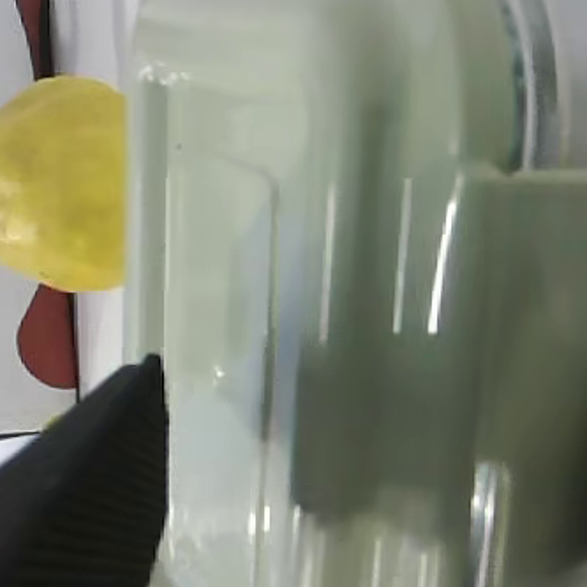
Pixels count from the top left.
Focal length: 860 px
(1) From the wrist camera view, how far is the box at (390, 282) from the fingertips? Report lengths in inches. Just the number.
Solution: 1.1
